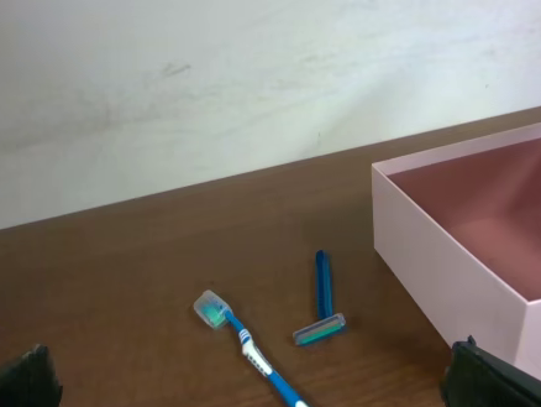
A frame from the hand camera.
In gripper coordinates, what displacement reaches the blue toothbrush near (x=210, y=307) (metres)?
0.039 left; 0.151 down; 0.217 forward
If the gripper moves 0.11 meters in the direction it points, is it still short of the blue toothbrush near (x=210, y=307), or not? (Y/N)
Y
